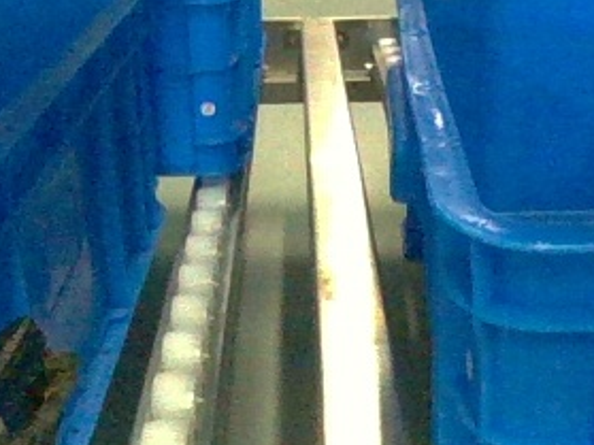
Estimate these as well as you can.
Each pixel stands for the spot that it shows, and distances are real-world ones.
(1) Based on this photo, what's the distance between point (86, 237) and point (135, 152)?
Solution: 10.1 centimetres
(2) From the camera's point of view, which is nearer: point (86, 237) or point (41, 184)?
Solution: Point (41, 184)
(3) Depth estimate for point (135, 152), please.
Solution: 49.5 centimetres
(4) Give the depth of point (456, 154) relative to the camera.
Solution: 27.6 centimetres
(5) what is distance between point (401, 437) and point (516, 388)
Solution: 14.9 centimetres
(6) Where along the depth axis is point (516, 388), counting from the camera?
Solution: 24.9 centimetres
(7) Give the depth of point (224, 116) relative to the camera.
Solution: 61.4 centimetres
